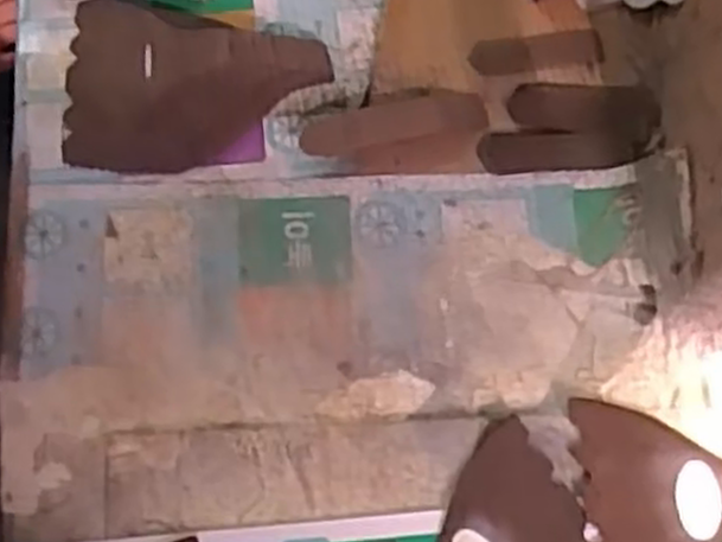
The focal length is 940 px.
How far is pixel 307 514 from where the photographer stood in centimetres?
63.4

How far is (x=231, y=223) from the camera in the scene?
0.714 meters

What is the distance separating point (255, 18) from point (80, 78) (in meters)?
0.154

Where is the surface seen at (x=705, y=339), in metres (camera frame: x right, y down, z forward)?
(0.235, 0.047, 0.660)

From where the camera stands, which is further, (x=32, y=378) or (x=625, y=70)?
(x=625, y=70)

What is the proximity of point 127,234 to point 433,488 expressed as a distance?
29.0 cm

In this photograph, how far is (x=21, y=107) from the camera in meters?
0.734

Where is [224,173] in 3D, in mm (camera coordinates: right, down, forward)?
(-106, -75, 723)

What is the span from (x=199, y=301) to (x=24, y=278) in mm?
133

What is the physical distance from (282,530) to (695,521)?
27.2cm

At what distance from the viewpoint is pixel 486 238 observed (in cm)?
71.6

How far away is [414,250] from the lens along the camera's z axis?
69.8 cm

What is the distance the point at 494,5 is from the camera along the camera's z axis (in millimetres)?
775

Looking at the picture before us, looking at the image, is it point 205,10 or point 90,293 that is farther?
point 205,10

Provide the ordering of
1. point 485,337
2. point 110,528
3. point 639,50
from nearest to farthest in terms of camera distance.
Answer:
point 110,528
point 485,337
point 639,50

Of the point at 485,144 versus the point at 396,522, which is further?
the point at 485,144

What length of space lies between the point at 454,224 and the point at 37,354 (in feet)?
1.053

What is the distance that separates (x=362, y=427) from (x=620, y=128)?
306 mm

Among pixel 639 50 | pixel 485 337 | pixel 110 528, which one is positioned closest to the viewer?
pixel 110 528

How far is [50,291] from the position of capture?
0.683m

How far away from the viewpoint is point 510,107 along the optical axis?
749 millimetres

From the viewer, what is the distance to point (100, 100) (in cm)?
72.1

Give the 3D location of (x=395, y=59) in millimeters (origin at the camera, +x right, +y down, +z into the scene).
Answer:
(27, -169, 759)
